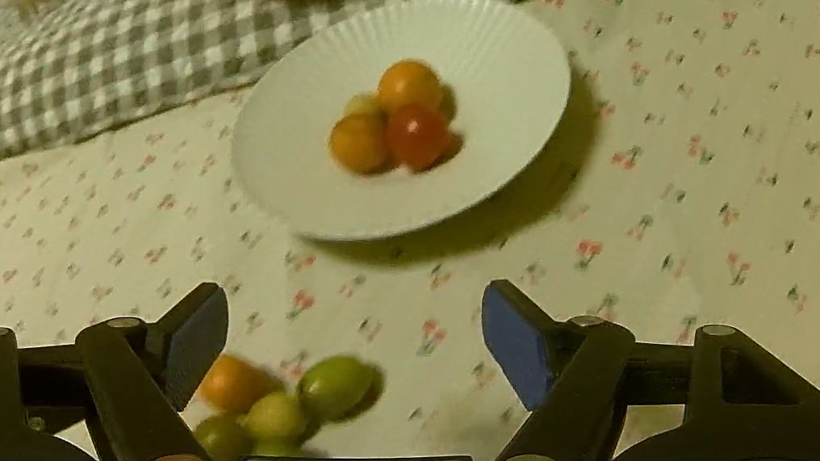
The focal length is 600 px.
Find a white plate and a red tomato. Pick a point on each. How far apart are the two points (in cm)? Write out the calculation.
White plate: pixel (505, 69), depth ≈ 36.3 cm
Red tomato: pixel (416, 132), depth ≈ 33.6 cm
Gap in the image plane ≈ 7.1 cm
Depth gap = 36.3 − 33.6 = 2.7 cm
Distance = √(gap in the image plane² + depth gap²) = √(7.1² + 2.7²) = 7.6 cm
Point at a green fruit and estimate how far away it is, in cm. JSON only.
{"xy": [335, 387], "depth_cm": 25.0}
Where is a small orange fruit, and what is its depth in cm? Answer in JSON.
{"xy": [232, 387], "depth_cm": 25.9}
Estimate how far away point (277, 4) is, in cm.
48.4
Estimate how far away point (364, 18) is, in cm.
43.5
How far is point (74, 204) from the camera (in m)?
0.459
